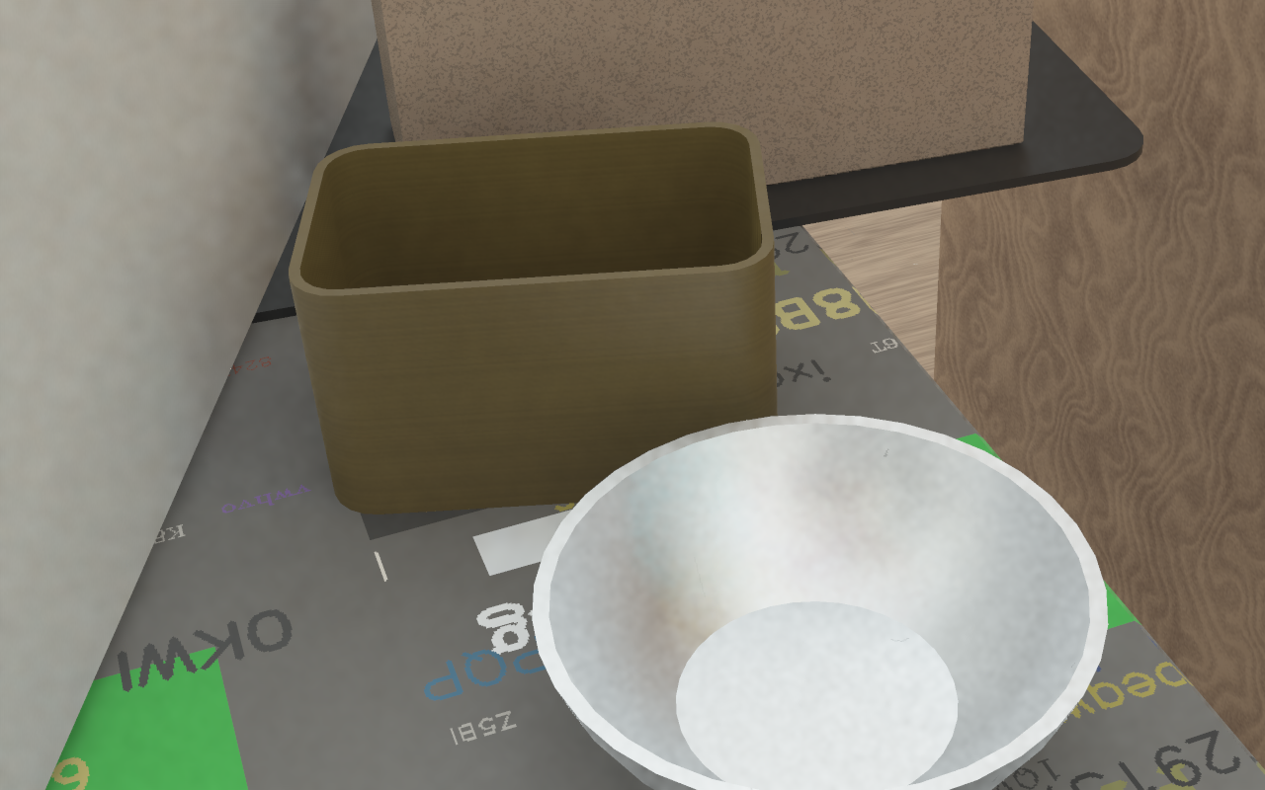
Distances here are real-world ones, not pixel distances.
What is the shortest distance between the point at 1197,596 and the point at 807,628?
2.305 ft

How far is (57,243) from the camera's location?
0.336 metres

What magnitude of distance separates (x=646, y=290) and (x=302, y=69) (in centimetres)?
18.0

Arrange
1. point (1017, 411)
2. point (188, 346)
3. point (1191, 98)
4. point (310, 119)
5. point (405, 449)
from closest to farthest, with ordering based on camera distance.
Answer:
point (405, 449) < point (188, 346) < point (310, 119) < point (1191, 98) < point (1017, 411)

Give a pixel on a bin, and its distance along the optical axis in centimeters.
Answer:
[540, 346], 36.5 centimeters

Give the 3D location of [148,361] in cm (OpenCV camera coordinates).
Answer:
(-10.3, -0.7, 38.1)

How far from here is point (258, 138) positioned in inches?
17.94

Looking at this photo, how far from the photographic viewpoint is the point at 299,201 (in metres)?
0.492

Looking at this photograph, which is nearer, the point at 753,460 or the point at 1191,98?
the point at 753,460

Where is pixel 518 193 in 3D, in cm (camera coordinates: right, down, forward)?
(-2.6, -4.6, 41.3)

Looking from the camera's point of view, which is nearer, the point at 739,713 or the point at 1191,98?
the point at 739,713

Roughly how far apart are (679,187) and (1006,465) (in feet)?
0.366

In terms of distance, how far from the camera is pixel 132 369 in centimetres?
37.2

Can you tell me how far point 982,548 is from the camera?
0.343 metres

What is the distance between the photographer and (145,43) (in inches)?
14.95

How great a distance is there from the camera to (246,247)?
44.6 centimetres

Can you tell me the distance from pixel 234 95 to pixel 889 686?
0.218 meters

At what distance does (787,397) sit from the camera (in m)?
0.416
